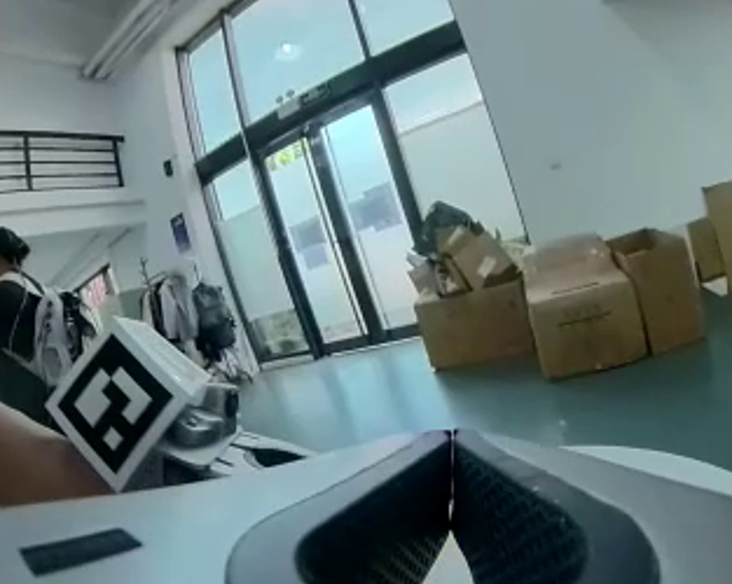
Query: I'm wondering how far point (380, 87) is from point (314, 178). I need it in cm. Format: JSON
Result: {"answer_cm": 114}
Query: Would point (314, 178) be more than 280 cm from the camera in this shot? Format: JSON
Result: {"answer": true}
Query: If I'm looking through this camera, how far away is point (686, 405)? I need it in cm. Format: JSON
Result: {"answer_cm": 101}
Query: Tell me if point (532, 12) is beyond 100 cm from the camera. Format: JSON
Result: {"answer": true}
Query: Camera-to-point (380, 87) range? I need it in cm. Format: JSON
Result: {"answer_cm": 304}
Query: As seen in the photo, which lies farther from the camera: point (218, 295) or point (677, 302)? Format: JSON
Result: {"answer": "point (218, 295)"}
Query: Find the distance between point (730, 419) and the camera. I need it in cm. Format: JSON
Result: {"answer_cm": 82}
